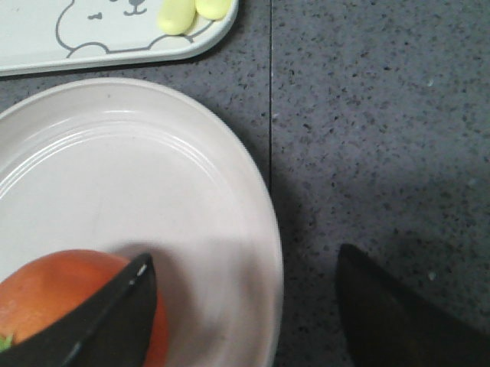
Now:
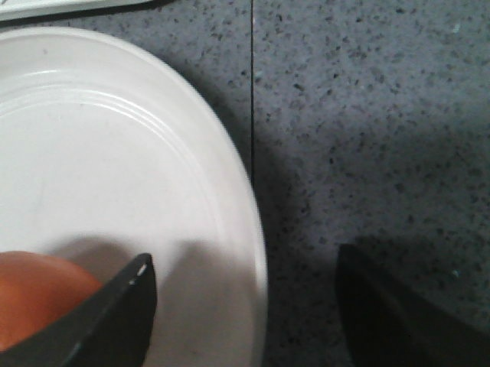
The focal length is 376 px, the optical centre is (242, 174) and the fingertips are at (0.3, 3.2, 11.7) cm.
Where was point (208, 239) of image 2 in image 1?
[235, 245]
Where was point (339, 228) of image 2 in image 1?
[339, 238]
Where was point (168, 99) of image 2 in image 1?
[206, 134]
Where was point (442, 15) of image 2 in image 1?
[419, 72]
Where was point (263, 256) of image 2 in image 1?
[280, 255]
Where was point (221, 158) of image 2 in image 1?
[247, 179]
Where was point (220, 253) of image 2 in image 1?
[243, 256]
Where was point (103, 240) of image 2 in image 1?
[150, 245]
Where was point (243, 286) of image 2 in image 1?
[264, 281]
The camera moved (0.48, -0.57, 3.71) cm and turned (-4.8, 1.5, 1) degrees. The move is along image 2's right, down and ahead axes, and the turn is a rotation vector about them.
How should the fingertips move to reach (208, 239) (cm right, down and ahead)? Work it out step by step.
In image 1: (235, 245)
Lens distortion: small
Corrected for the turn = (235, 245) rotated by (4.8, -1.5, -1) degrees = (226, 213)
Parallax in y = 213 - 239 = -26 px
Pixels from centre = 213 - 174 = 39 px
Depth = (focal length * move down - pixels from centre * move ahead) / parallax = (376 * (-0.57) - 39 * 3.71) / (-26) = (-214.32 - 144.69) / (-26) = -359.01 / (-26) = 13.8 cm
Right of the camera = (x - centre x) * depth / focal length = (208 - 242) * 13.8 / 376 = -1.2 cm
Down from the camera = (y - centre y) * depth / focal length = (239 - 174) * 13.8 / 376 = 2.4 cm
Offset = (right, down, depth) - fingertips = (-1.2, 2.4, 13.8) - (0.3, 3.2, 11.7) = (-1.5, -0.8, 2.1) cm
Between the fingers? no
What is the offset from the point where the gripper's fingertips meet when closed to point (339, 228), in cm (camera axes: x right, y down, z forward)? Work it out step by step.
In image 1: (339, 238)
Lens distortion: small
Corrected for the turn = (339, 238) rotated by (4.8, -1.5, -1) degrees = (328, 204)
Parallax in y = 204 - 228 = -24 px
Pixels from centre = 204 - 174 = 30 px
Depth = (focal length * move down - pixels from centre * move ahead) / parallax = (376 * (-0.57) - 30 * 3.71) / (-24) = (-214.32 - 111.3) / (-24) = -325.62 / (-24) = 13.6 cm
Right of the camera = (x - centre x) * depth / focal length = (339 - 242) * 13.6 / 376 = 3.5 cm
Down from the camera = (y - centre y) * depth / focal length = (228 - 174) * 13.6 / 376 = 2.0 cm
Offset = (right, down, depth) - fingertips = (3.5, 2.0, 13.6) - (0.3, 3.2, 11.7) = (3.2, -1.2, 1.9) cm
Between the fingers? no
